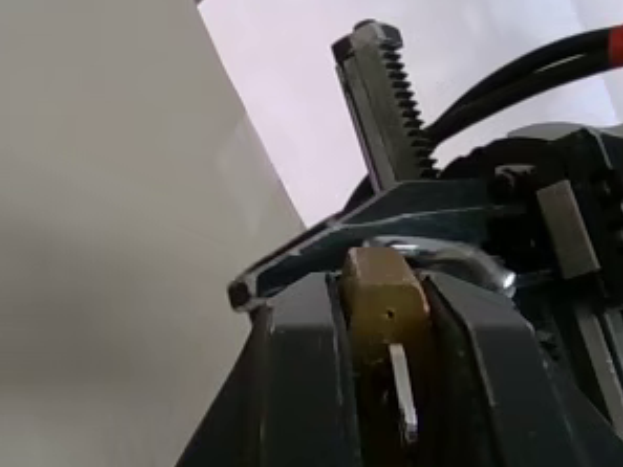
What distance is there between the surface at (11, 264) and the surface at (7, 421)? No need to be exact. Don't use digits. Six centimetres
If you measured from the camera, would the surface at (405, 273) or the surface at (246, 227) be closer? The surface at (405, 273)
Work out how far the padlock at (376, 304) is from the camera's viewpoint. No need to be exact. Don't use digits. Nine centimetres
